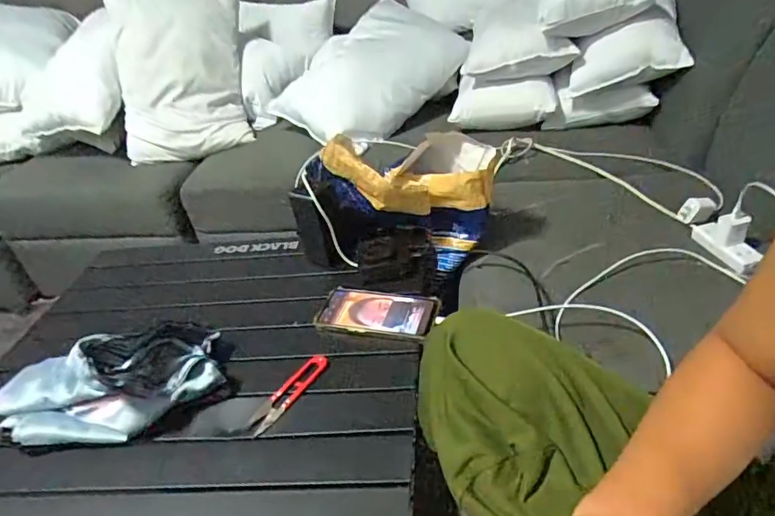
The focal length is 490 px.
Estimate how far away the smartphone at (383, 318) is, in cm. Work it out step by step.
Opposite edges: (320, 310), (433, 323)
Real span across the view: about 16.1 cm
Span in the image = sqrt((433 - 320)^2 + (323 - 310)^2) = 114 px
Depth = focal length * real span / span in the image = 490 * 16.1 / 114 = 69.2 cm
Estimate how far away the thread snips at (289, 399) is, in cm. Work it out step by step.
Opposite edges: (328, 359), (251, 436)
Real span across the view: about 13.3 cm
Span in the image = sqrt((328 - 251)^2 + (436 - 359)^2) = 109 px
Depth = focal length * real span / span in the image = 490 * 13.3 / 109 = 59.8 cm
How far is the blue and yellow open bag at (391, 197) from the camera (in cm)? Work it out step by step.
Opposite edges: (304, 186), (493, 186)
Real span across the view: about 31.3 cm
Span in the image = 493 - 304 = 189 px
Depth = focal length * real span / span in the image = 490 * 31.3 / 189 = 81.1 cm
